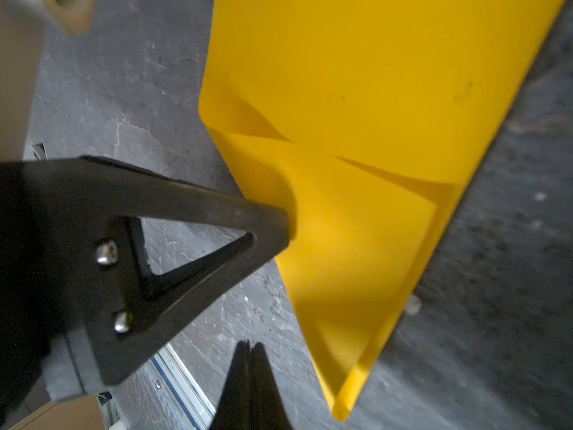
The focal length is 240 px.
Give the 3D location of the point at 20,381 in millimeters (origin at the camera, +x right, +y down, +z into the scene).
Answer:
(-70, 41, 53)

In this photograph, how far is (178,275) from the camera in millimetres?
95

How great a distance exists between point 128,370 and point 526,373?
112mm

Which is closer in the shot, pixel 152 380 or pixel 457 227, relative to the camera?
pixel 457 227

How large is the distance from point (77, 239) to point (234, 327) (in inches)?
4.44

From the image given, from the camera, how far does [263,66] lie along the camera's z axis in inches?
3.50

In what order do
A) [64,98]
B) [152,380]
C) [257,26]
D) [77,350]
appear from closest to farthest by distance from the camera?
[77,350]
[257,26]
[64,98]
[152,380]

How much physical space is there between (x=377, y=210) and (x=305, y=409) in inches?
4.36

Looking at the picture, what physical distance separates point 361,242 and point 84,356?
90 millimetres

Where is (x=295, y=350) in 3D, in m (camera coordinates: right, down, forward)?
(0.003, 0.063, 0.122)

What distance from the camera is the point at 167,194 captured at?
6.9 cm

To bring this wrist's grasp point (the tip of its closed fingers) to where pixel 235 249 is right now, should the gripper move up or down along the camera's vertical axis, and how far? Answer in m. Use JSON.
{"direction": "up", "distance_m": 0.038}

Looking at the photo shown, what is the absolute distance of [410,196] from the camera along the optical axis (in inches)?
2.93

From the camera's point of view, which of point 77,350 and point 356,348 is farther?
point 356,348

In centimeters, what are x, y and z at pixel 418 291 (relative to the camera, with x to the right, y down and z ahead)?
(4.0, 2.3, 8.2)

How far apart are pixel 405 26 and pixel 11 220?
0.340 feet

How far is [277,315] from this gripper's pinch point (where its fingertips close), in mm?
31

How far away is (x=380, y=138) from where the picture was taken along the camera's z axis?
7.5 cm

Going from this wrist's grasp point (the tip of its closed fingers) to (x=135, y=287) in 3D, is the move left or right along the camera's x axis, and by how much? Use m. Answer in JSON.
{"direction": "left", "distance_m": 0.038}

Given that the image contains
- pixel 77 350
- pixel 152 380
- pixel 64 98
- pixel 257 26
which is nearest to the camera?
pixel 77 350

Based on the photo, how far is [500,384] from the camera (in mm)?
77

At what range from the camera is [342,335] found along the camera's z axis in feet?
0.322

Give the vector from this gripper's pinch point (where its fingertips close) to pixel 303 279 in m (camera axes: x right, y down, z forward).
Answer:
(0.021, -0.025, 0.010)

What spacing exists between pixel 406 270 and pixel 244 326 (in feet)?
0.323

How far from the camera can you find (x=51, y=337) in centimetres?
5.7

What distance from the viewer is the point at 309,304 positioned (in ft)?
0.339

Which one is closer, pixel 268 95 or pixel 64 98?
pixel 268 95
